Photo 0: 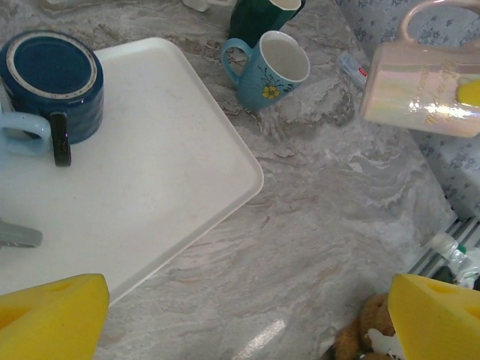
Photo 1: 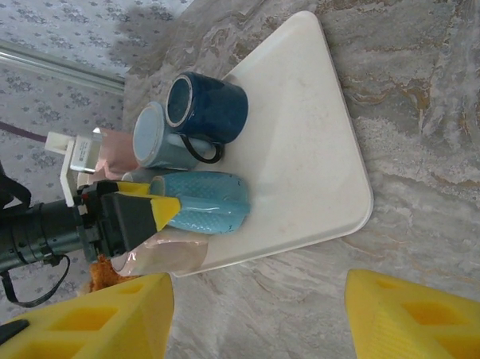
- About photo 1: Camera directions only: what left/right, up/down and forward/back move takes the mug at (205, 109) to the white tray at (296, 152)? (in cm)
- 11.1cm to the right; 5.8cm down; 3.4cm back.
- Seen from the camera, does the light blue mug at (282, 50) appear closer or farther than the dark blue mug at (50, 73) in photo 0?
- Farther.
